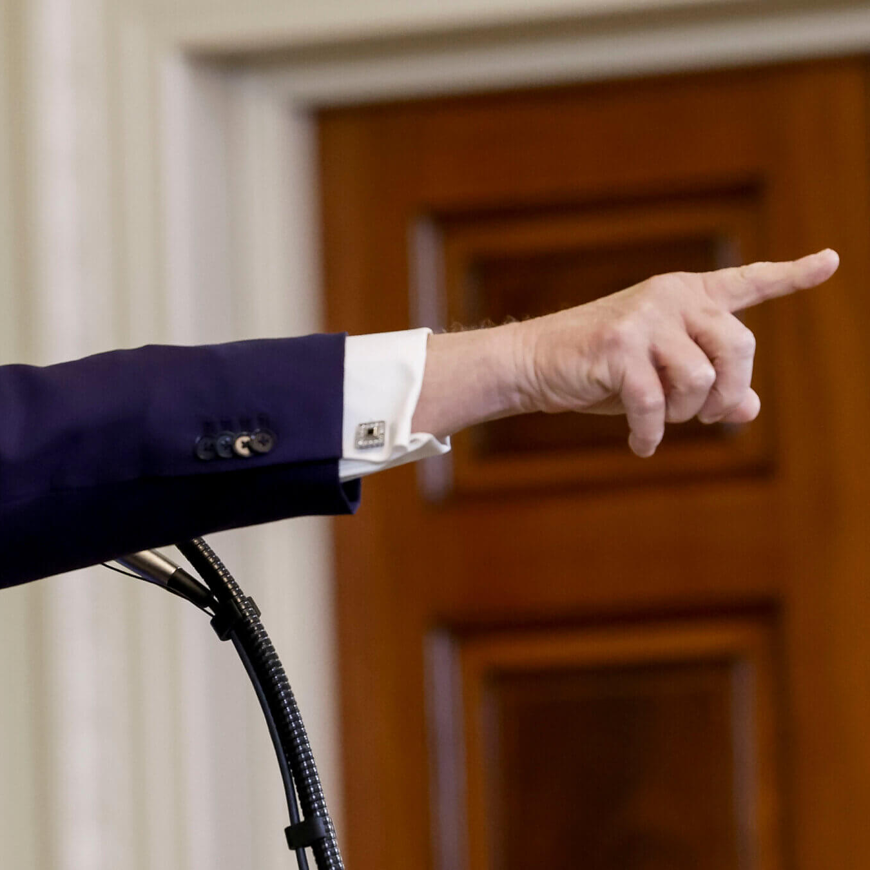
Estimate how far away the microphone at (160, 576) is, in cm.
612.8
